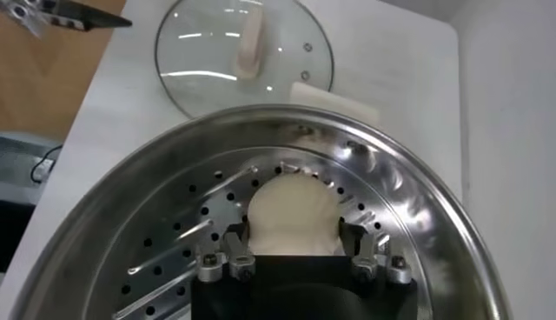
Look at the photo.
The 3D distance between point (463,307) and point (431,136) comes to 35.2 cm.
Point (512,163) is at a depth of 40.9 cm.
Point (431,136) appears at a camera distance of 49.4 cm.
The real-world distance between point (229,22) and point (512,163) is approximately 48.5 cm.
